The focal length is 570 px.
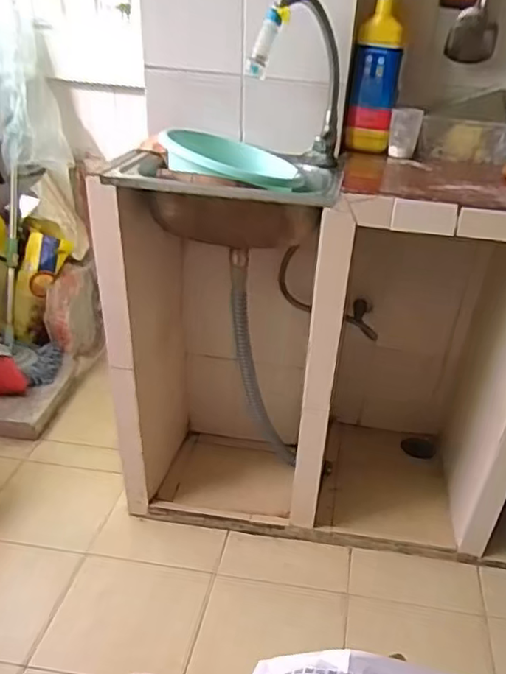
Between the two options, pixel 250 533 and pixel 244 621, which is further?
pixel 250 533

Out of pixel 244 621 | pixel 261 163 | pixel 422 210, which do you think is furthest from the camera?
pixel 261 163

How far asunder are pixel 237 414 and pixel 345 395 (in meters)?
0.339

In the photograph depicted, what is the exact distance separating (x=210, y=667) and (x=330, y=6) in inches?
49.42

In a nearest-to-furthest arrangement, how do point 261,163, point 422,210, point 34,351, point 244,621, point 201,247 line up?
point 422,210, point 244,621, point 261,163, point 201,247, point 34,351

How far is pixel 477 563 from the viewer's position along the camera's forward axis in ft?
4.176

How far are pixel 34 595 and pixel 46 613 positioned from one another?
6.3 cm

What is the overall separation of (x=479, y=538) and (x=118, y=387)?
0.894 metres

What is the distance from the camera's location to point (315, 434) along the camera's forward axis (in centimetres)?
120.6

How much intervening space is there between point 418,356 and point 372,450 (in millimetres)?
301

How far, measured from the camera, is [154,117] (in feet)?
4.521

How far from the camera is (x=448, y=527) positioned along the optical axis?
135.5cm

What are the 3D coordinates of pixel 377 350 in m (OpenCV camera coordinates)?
(0.365, 0.063, 1.711)

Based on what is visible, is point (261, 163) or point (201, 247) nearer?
point (261, 163)

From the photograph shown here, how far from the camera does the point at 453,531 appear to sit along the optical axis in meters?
1.339

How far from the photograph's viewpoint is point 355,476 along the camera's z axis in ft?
5.077

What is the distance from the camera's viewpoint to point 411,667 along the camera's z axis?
54.9 cm

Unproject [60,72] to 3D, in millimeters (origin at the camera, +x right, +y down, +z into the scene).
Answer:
(-586, -753, 2092)

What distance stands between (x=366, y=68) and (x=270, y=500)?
93.1cm

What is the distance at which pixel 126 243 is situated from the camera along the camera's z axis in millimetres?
1149

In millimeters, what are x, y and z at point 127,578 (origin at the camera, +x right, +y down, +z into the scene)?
(-288, 552, 1219)

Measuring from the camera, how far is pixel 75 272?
81.90 inches
